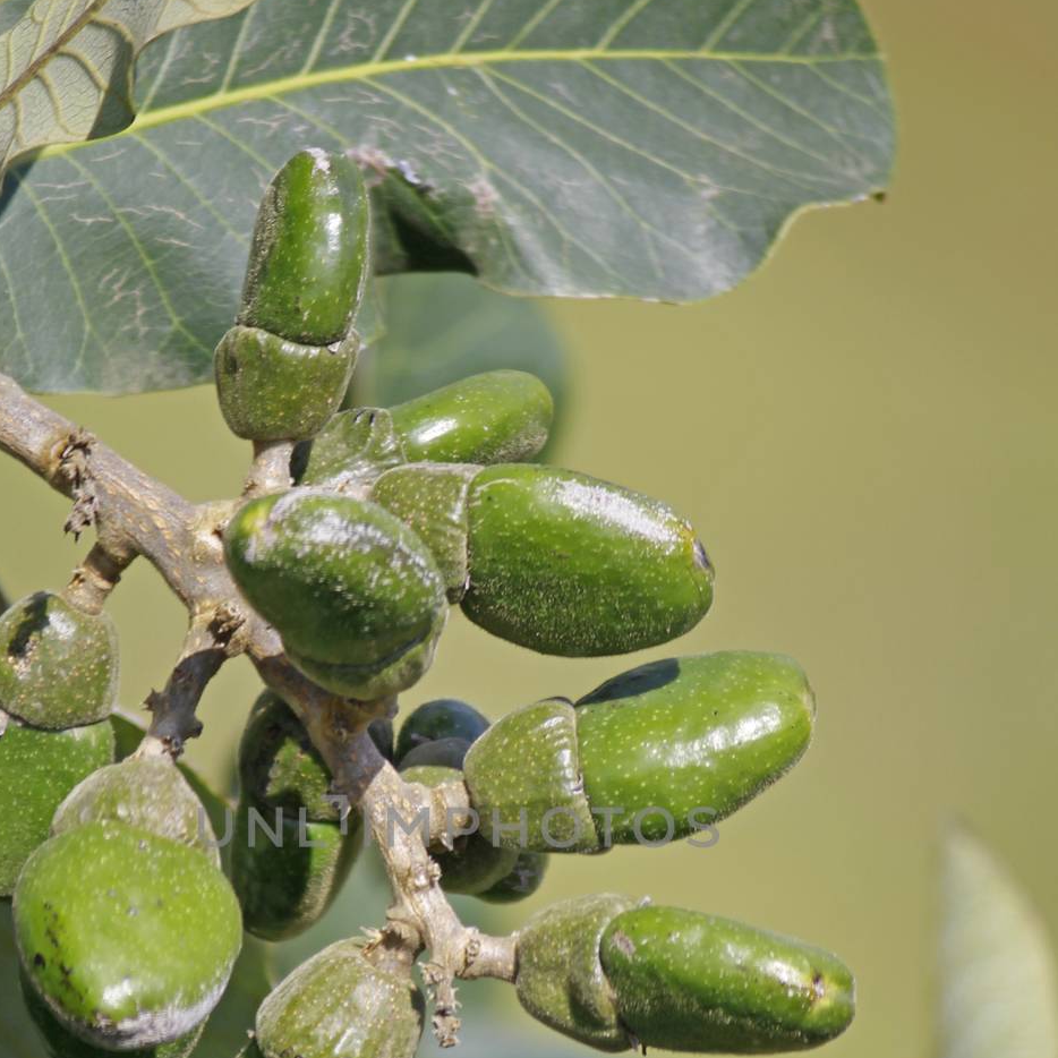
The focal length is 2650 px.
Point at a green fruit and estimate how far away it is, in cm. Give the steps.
Pixel: (722, 984)
Edges: (600, 957), (854, 1010)
Size in the image = √((854 − 600)² + (1010 − 957)²) = 259 px
True size ≈ 2.3 cm
Distance = focal length × true size / size in the image = 2650 × 2.3 / 259 = 23.5 cm
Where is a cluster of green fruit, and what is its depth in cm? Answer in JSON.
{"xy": [297, 839], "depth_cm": 25.8}
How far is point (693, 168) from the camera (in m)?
0.31
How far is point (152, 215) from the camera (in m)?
0.29
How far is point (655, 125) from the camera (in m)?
0.31
